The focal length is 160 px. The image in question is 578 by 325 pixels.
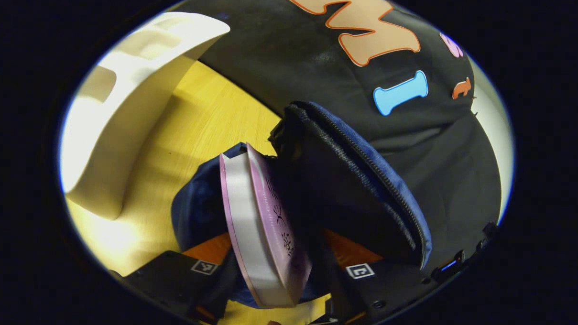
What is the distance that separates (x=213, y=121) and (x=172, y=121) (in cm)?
9.7

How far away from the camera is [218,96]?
12.69 inches

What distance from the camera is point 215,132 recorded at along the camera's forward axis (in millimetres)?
275

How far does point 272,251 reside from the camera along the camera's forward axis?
0.226 feet

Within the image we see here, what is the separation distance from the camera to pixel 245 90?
42.6 cm

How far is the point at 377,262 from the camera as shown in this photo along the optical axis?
0.187 ft

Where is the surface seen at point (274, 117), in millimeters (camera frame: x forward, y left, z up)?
(509, 49, 178)

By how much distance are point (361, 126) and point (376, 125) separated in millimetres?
74

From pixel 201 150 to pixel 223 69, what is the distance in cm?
30.9

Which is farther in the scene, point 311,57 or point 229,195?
point 311,57

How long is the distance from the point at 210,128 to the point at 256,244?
27.1cm

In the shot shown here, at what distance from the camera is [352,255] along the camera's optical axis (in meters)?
0.074

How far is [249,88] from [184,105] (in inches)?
9.65

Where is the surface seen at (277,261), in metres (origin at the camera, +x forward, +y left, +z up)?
(0.067, 0.006, -0.061)

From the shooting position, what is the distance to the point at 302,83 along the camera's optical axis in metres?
0.398

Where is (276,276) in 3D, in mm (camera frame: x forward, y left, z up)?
(61, 6, -70)

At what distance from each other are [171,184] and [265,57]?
1.289 ft

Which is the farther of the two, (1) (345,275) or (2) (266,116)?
(2) (266,116)

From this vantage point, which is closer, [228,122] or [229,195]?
[229,195]

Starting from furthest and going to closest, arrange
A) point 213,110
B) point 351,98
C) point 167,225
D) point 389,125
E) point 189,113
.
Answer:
1. point 389,125
2. point 351,98
3. point 213,110
4. point 189,113
5. point 167,225

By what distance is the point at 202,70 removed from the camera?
0.297 meters

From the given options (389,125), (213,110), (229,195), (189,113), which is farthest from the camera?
(389,125)

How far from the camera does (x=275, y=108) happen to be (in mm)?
501
